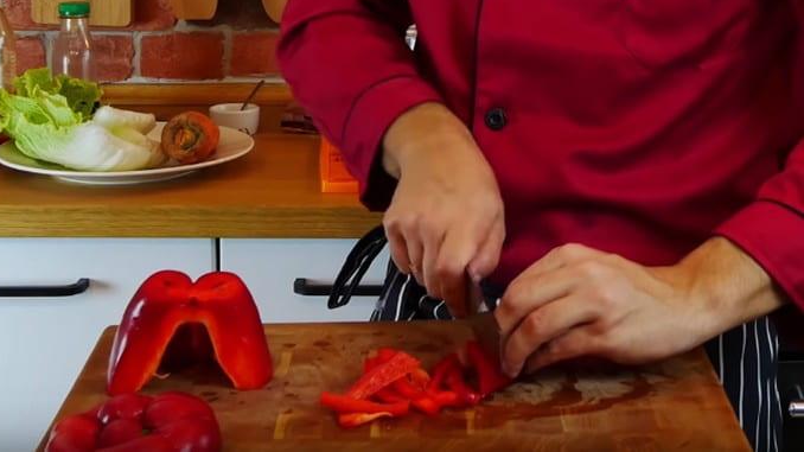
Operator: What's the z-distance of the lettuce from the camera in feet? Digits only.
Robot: 6.4
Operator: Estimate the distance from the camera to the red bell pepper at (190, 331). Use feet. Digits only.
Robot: 4.7
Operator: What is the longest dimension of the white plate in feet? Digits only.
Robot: 0.8
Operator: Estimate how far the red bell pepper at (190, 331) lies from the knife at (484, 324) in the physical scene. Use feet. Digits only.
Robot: 0.7
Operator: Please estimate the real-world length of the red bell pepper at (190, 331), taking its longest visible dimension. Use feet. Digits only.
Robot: 0.3
